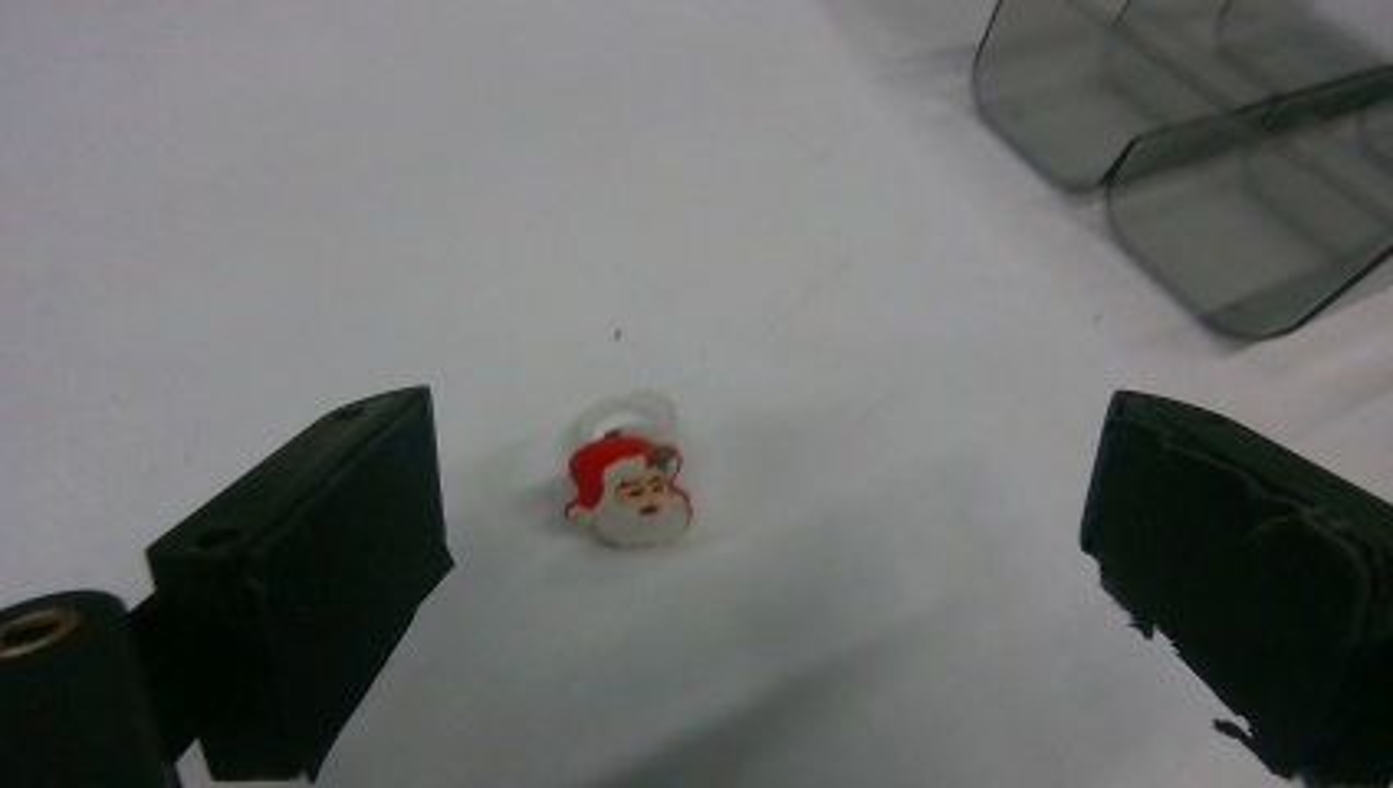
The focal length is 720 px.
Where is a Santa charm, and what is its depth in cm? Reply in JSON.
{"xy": [632, 503], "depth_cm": 13.1}
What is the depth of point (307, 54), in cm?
22.0
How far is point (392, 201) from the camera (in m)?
0.19
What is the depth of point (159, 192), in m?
0.18
